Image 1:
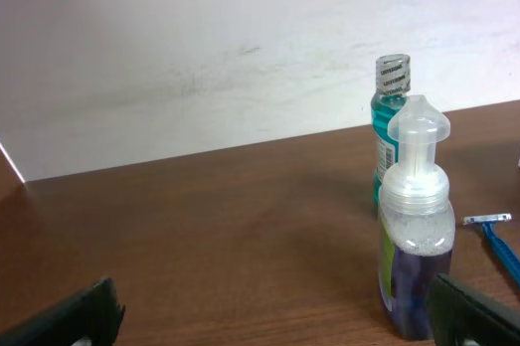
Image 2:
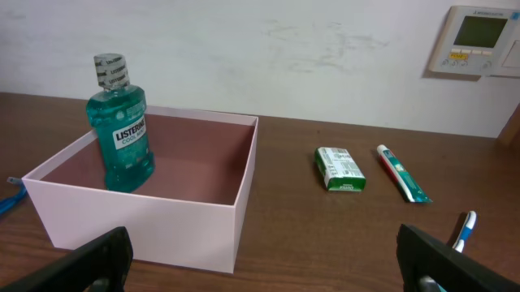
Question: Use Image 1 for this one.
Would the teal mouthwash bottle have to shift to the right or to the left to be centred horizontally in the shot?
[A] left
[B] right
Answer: [A]

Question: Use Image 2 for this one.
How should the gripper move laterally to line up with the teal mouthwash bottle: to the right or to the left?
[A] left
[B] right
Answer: [A]

